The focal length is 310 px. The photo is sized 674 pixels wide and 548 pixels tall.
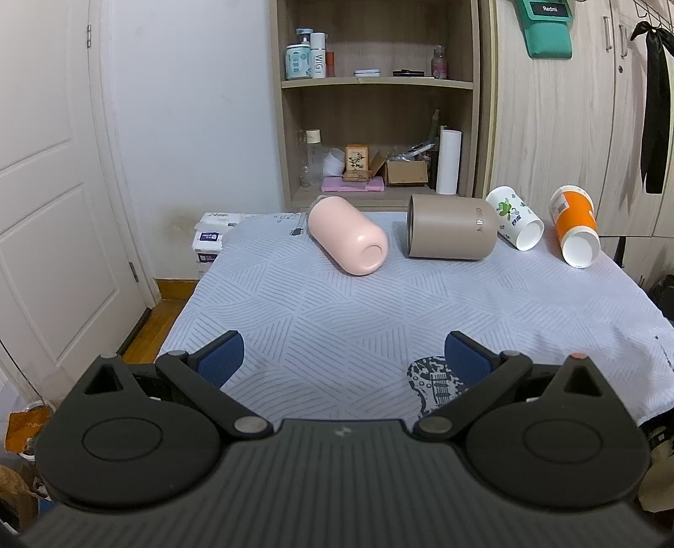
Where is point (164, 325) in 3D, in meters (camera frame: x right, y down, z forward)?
(-0.856, 0.310, 1.331)

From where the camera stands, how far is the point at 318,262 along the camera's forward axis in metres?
0.37

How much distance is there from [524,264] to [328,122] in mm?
787

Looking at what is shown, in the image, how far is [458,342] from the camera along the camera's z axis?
0.422 ft

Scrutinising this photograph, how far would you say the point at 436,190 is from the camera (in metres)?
0.84

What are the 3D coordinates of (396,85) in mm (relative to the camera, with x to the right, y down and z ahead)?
(175, -553, 868)

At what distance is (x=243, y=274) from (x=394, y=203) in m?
0.53

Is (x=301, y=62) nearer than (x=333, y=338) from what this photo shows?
No

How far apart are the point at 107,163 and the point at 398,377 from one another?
140.1cm

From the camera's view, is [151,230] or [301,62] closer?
[301,62]

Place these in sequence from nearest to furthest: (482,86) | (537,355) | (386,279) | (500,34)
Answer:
(537,355), (386,279), (500,34), (482,86)

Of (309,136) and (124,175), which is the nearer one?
(309,136)

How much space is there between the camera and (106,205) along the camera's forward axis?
1.05 meters

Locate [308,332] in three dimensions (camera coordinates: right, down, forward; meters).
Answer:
(-0.029, 0.062, 0.271)

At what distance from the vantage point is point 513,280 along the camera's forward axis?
13.07 inches

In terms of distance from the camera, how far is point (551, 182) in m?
0.66

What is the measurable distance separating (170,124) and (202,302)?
1.05 m

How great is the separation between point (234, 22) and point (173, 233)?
92.2 cm

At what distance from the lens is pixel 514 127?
0.60 metres

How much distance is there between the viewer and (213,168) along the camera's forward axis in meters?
1.11

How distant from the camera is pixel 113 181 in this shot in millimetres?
1066

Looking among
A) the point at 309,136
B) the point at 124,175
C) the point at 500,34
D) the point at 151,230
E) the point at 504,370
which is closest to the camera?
the point at 504,370

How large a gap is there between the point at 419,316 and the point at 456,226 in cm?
11.6
